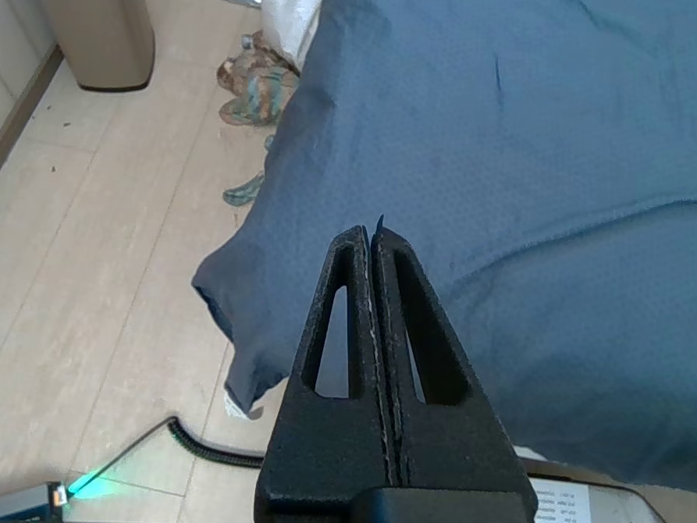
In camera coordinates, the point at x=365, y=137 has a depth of 43.5 centimeters.
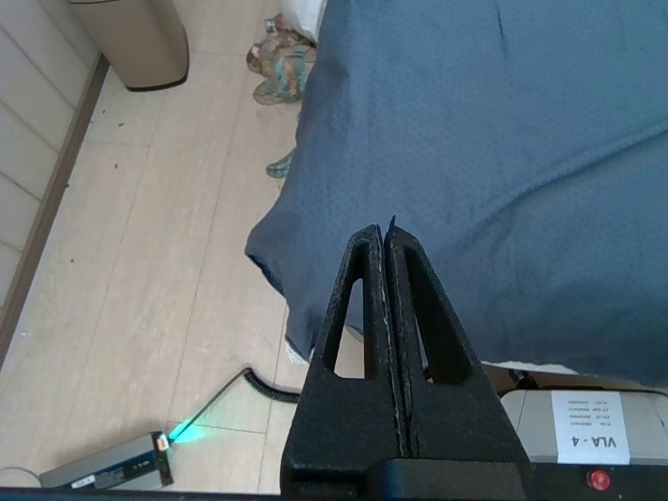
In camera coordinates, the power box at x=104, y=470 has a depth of 78.9 centimeters.
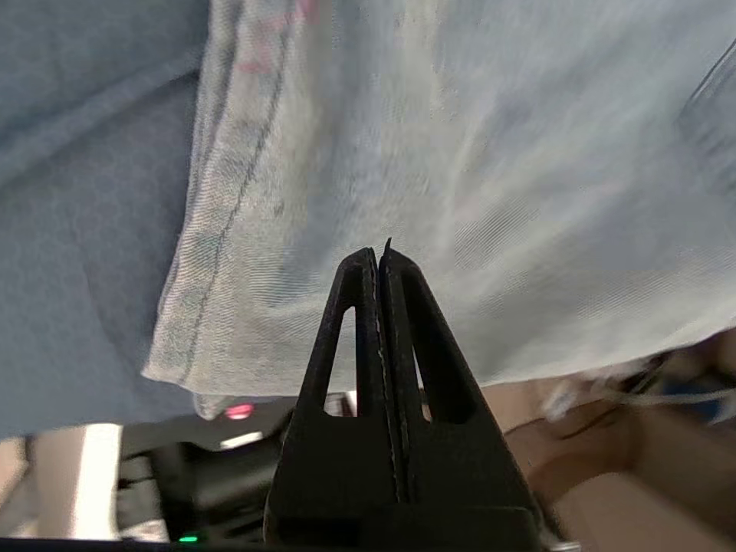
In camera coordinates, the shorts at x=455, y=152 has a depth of 21.4 centimeters.
